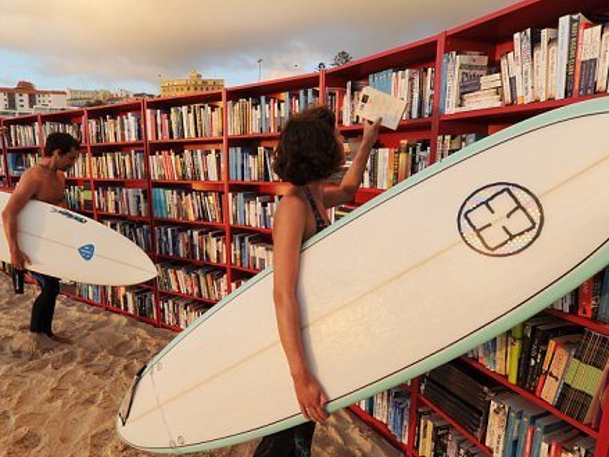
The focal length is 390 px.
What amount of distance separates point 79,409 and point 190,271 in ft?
4.47

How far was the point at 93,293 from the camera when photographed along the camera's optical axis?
3.71 meters

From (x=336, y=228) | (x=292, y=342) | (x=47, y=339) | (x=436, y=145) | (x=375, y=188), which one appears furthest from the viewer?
(x=47, y=339)

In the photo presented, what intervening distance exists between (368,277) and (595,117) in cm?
76

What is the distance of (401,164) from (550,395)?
42.4 inches

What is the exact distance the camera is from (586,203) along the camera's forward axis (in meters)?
1.15

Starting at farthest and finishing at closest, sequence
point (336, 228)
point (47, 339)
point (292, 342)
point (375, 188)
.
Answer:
1. point (47, 339)
2. point (375, 188)
3. point (336, 228)
4. point (292, 342)

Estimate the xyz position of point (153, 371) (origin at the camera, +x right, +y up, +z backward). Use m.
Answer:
(-0.73, -0.69, -1.79)

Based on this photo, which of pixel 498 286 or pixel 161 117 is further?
pixel 161 117

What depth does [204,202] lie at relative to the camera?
3.04 metres

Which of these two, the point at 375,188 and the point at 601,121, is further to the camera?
the point at 375,188

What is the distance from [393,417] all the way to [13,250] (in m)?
2.57

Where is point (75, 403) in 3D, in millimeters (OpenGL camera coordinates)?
(-1341, -1022, -2123)

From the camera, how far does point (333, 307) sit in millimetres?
1360

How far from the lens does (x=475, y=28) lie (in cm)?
160

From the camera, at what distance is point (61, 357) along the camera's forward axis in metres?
2.57

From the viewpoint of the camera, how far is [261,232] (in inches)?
121

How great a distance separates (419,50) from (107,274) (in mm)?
2540

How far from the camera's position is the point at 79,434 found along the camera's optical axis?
190 cm

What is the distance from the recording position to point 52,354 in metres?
2.59

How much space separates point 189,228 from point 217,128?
95 centimetres

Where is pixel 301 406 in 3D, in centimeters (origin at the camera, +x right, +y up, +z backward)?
(-1, -52, -114)

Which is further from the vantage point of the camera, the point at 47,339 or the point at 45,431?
the point at 47,339
